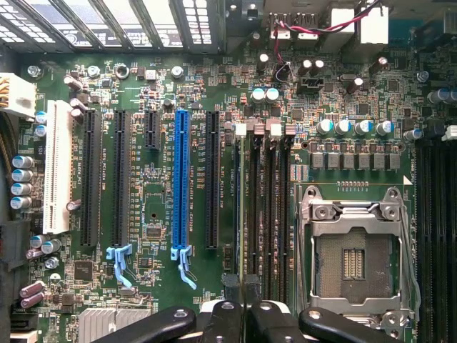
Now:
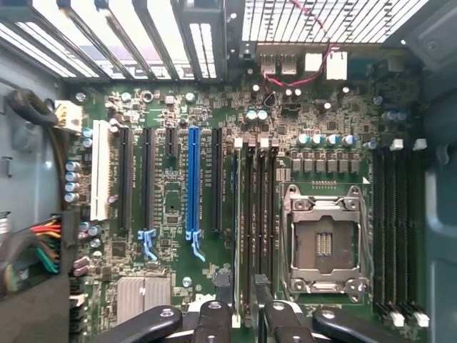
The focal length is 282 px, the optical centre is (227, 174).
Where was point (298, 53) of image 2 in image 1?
[321, 10]
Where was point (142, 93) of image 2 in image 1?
[115, 67]
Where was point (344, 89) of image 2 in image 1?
[380, 60]
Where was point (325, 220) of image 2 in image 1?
[355, 233]
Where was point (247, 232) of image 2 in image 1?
[252, 249]
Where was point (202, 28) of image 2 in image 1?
out of view
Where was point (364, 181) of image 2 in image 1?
[405, 182]
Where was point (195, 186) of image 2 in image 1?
[183, 187]
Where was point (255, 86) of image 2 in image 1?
[263, 56]
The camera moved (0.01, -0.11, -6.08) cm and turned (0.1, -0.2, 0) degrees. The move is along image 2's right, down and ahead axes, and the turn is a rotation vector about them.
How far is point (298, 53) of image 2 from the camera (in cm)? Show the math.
In image 1: (321, 10)
Lens distortion: small
Corrected for the turn = (321, 10) rotated by (-0.1, 0.2, 0) degrees = (322, 10)
Parallax in y = 10 − 53 = -43 px
Pixels from centre = 10 − 174 = -164 px
Depth = (focal length × move down − pixels from centre × move ahead) ÷ parallax = (282 × (-0.11) − (-164) × (-6.08)) ÷ (-43) = (-31.02 − 997.12) ÷ (-43) = -1028.14 ÷ (-43) = 23.9 cm
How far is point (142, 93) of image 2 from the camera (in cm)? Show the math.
In image 1: (115, 67)
Lens distortion: small
Corrected for the turn = (115, 67) rotated by (-0.1, 0.2, 0) degrees = (116, 68)
Parallax in x = 116 − 142 = -26 px
Pixels from centre = 116 − 227 = -111 px
Depth = (focal length × move right − pixels from centre × move ahead) ÷ parallax = (282 × 0.01 − (-111) × (-6.08)) ÷ (-26) = (2.82 − 674.88) ÷ (-26) = -672.06 ÷ (-26) = 25.8 cm
